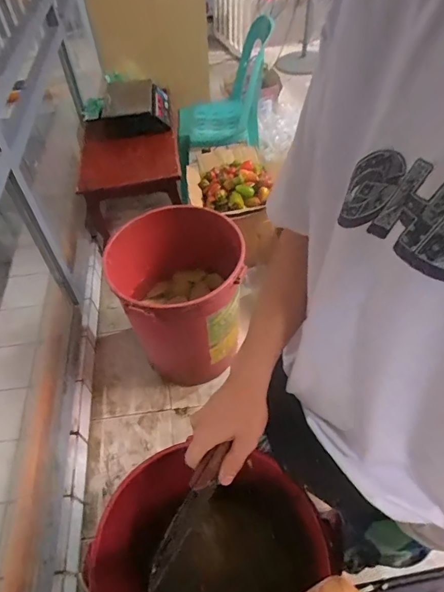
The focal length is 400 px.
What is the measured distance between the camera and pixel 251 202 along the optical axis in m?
1.697

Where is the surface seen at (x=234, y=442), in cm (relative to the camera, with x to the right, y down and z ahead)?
(1.4, 16.5, 43.5)

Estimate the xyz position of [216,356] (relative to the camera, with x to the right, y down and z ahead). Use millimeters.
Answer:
(-24, 217, 1391)

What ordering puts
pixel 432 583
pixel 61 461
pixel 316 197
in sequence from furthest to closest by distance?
pixel 61 461 > pixel 432 583 > pixel 316 197

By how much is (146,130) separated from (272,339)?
1616 millimetres

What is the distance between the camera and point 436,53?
0.227 meters

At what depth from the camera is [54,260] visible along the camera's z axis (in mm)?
1554

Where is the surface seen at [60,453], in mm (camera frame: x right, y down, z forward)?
(-534, 522, 1244)

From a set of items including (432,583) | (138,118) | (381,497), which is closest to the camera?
(381,497)

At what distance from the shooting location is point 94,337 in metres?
1.635

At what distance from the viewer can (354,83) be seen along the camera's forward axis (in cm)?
28.3

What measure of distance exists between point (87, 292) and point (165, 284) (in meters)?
0.418

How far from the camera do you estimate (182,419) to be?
143.9 centimetres

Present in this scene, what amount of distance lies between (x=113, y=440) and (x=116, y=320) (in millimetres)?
540

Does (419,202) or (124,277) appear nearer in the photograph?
(419,202)

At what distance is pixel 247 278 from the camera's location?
5.711 feet

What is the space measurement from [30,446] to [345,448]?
1.176 metres

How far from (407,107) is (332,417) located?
0.293m

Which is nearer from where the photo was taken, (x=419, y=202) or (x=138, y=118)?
(x=419, y=202)

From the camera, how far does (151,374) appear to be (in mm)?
1631

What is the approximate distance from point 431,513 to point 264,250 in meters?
1.410

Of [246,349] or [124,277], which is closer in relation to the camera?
[246,349]

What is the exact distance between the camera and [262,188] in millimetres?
1734
